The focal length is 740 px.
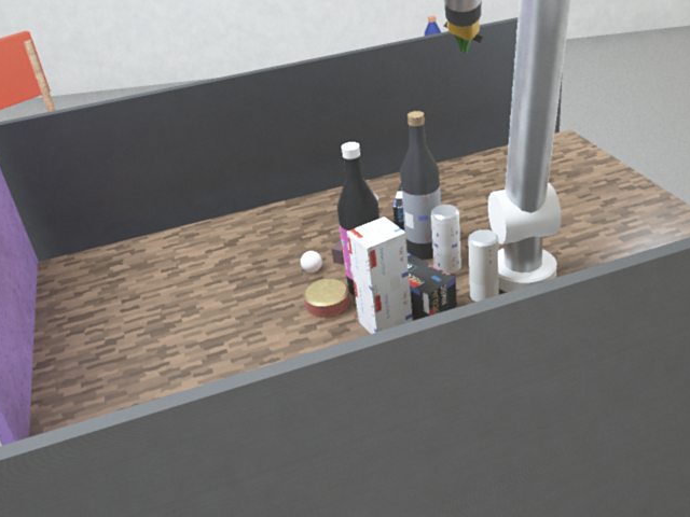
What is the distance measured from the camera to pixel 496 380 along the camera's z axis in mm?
906

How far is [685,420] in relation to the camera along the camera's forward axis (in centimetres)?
108.0

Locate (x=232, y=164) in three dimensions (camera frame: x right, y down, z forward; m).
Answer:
(-0.268, -0.225, 1.784)

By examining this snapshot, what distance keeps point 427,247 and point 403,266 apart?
23.8 cm

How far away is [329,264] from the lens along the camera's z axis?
1.54 meters

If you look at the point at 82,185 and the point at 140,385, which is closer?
the point at 140,385

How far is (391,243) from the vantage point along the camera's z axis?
1.23 meters

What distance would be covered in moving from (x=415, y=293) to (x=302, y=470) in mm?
520

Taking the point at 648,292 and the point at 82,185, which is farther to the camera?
the point at 82,185

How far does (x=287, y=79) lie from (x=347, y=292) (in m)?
0.60

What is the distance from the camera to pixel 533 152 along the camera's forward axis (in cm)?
121.2

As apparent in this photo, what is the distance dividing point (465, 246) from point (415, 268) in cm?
20.8

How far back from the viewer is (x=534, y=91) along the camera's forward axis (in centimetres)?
113.6

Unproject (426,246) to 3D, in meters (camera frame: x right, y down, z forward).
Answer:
(0.164, -0.025, 1.492)

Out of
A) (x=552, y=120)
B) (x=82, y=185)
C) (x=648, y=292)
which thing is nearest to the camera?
(x=648, y=292)

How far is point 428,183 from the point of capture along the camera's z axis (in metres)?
1.42

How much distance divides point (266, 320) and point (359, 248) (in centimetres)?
27.3

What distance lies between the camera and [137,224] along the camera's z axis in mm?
1787

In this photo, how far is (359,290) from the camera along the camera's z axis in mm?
1304

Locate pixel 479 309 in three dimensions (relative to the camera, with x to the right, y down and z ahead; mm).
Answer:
(154, 59, 844)

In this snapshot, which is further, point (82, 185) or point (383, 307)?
point (82, 185)

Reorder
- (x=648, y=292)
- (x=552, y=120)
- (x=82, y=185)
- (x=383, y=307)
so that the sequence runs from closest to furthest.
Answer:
(x=648, y=292) → (x=552, y=120) → (x=383, y=307) → (x=82, y=185)

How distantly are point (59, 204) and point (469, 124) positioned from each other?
1.02 m
